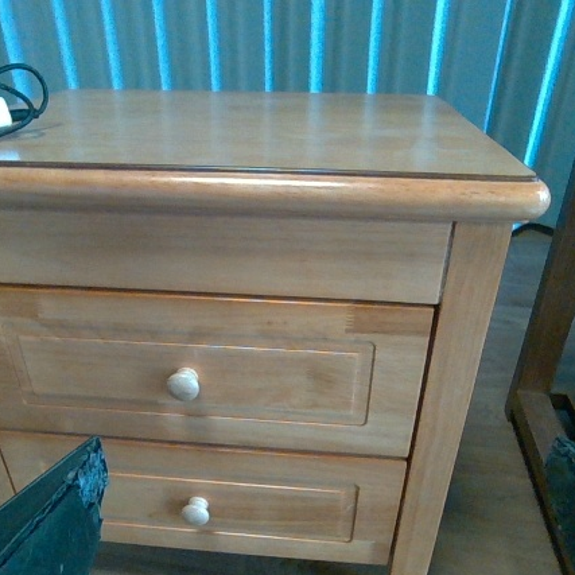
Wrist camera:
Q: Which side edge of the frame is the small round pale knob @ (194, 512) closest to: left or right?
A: Left
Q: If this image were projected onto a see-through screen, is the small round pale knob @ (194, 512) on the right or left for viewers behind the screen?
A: Right
